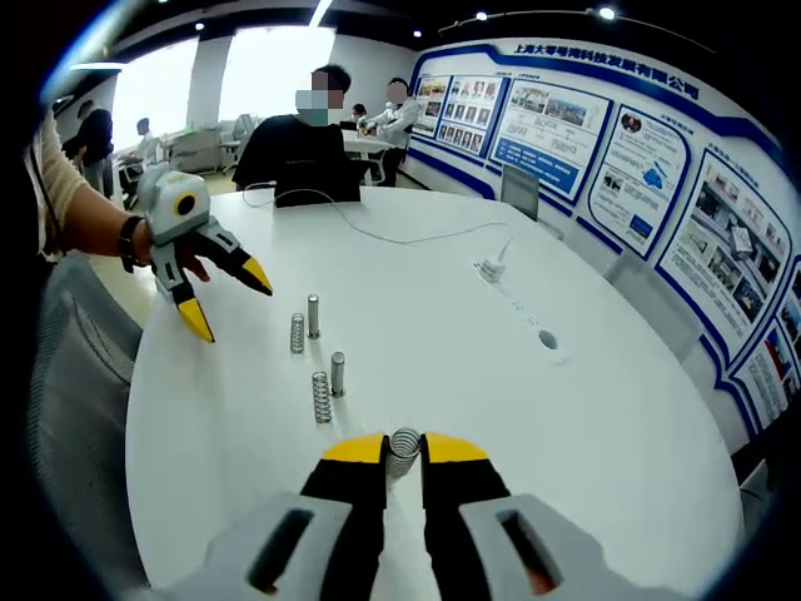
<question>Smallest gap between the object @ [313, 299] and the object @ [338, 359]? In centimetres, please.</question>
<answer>7.0 cm</answer>
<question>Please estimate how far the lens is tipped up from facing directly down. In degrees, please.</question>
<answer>52°</answer>
